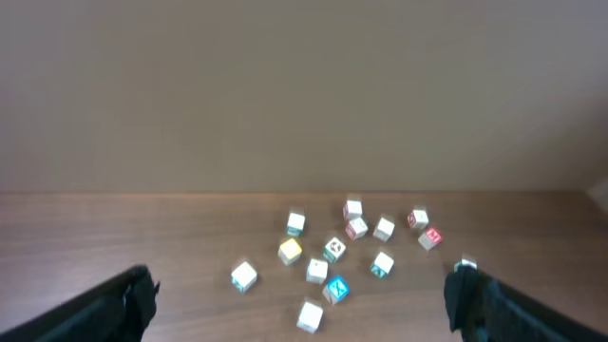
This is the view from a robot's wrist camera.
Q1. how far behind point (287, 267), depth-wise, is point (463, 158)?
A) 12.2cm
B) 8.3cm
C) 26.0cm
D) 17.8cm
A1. A

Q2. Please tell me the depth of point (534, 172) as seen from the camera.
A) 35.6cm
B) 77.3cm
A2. B

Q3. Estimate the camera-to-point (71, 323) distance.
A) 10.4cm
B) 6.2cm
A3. B

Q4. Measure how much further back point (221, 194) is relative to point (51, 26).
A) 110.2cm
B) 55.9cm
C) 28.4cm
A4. C

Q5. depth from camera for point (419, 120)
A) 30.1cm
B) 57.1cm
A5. B

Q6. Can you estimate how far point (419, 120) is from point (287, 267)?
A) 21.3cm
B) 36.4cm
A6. B

